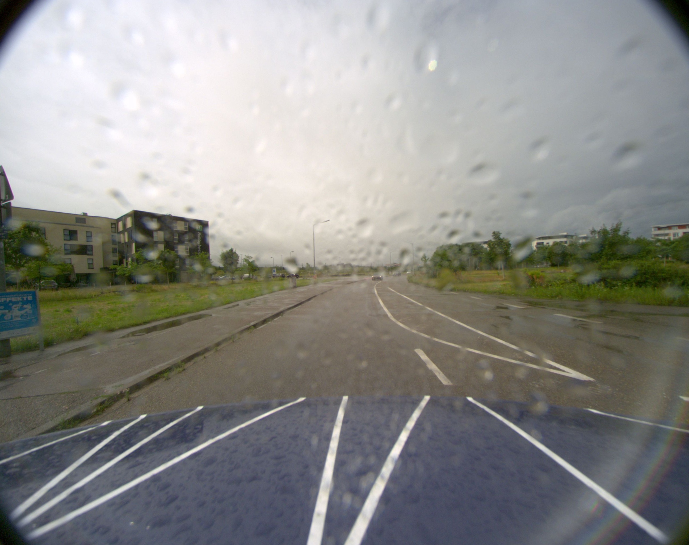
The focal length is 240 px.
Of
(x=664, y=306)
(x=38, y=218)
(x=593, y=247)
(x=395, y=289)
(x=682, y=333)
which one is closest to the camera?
(x=682, y=333)

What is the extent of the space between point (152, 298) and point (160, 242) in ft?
160

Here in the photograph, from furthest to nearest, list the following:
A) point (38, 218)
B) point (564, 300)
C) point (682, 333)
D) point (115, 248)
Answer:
point (115, 248)
point (38, 218)
point (564, 300)
point (682, 333)

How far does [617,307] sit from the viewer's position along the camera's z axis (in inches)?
442

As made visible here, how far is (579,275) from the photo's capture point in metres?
13.9

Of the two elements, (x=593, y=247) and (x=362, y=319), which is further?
(x=593, y=247)

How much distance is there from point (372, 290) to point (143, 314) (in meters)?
15.7

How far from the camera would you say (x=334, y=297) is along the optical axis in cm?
1615

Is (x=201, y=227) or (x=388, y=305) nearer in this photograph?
(x=388, y=305)

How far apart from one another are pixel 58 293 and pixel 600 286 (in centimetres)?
4019

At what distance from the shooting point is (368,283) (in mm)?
35048

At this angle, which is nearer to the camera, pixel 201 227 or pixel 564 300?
pixel 564 300

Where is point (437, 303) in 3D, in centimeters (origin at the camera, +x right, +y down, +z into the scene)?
(497, 154, 1306)

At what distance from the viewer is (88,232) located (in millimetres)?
53270

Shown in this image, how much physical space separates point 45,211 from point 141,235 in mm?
18370

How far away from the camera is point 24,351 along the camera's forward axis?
5.02 metres

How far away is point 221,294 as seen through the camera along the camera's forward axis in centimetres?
1936

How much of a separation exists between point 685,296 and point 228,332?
17941mm

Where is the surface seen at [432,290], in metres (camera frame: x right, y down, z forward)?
(7.86, 1.35, 21.99)

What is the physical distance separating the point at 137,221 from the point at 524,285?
226 feet

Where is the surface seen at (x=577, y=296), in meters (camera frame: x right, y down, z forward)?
(11.96, 1.07, 12.49)

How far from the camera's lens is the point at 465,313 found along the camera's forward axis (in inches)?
391

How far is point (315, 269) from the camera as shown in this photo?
34.4 metres
